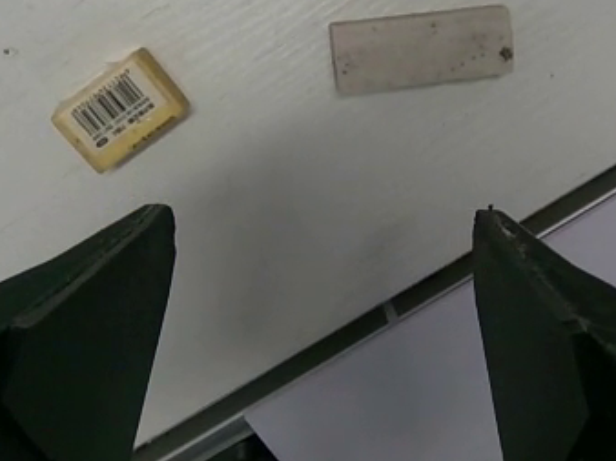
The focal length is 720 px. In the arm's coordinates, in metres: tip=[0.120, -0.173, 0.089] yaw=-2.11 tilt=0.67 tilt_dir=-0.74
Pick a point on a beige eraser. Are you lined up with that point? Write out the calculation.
Beige eraser: pixel (130, 104)
Spot straight below the gripper: (291, 139)
Error right in the image ≈ -0.047 m
Error up in the image ≈ 0.014 m
Image right, in the arm's axes = (cos(yaw), sin(yaw)) = (cos(-2.11), sin(-2.11)) = (-0.513, -0.858)
Image up, in the arm's axes = (-sin(yaw), cos(yaw)) = (0.858, -0.513)
Move = error right · image right + error up · image up = -0.047 · (-0.513, -0.858) + 0.014 · (0.858, -0.513) = (0.036, 0.033) m
New position = tip + move = (0.120, -0.173) + (0.036, 0.033) = (0.156, -0.140) m
Length of the move = √(0.036² + 0.033²) = 0.049 m
Lined up (within 0.02 m)? 0.049 ≥ 0.02, so no
